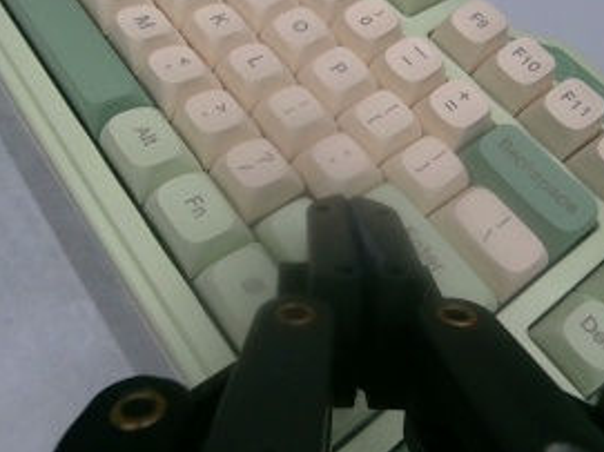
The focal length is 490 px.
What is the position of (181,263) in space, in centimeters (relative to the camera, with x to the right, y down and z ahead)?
(-2.8, 0.9, 11.2)

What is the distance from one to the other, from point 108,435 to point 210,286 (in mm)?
52

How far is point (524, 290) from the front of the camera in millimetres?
117

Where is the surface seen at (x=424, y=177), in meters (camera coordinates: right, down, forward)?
(0.031, -0.012, 0.122)

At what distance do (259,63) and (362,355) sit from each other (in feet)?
0.29

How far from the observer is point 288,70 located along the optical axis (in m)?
0.14

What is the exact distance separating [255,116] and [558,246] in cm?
8.4

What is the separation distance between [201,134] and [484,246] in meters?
0.07

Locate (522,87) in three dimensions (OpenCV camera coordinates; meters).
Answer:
(0.063, -0.039, 0.137)

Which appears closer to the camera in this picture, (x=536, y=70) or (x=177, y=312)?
(x=177, y=312)

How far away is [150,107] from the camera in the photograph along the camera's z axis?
0.12 meters

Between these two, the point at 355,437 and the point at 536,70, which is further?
the point at 536,70

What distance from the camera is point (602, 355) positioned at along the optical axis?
0.348ft

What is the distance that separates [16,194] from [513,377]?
13.5 centimetres

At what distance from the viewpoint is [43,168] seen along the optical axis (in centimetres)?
14.3

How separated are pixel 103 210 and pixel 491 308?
0.10 meters

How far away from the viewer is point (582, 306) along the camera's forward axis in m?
0.11

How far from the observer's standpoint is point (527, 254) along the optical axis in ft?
0.38

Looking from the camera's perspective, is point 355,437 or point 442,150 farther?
point 442,150

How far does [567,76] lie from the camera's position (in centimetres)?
14.7

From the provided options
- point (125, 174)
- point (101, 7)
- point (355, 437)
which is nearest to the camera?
point (355, 437)

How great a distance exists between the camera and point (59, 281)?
12.8cm

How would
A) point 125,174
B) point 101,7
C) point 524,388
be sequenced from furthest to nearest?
point 101,7 > point 125,174 > point 524,388
